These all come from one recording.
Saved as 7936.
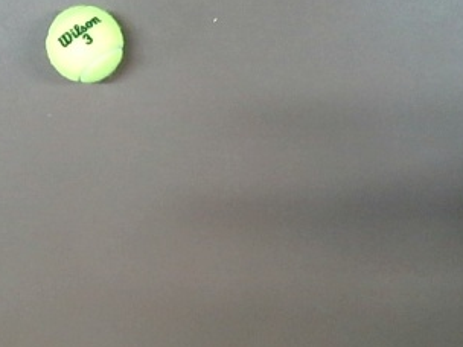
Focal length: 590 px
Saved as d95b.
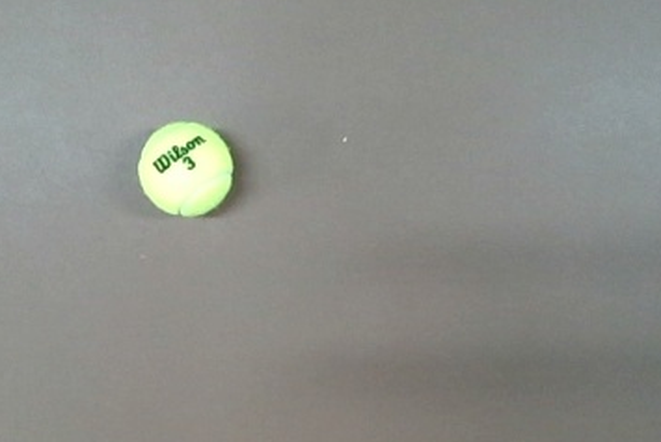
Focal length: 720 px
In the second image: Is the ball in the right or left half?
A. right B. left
B
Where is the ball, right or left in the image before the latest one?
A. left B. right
A
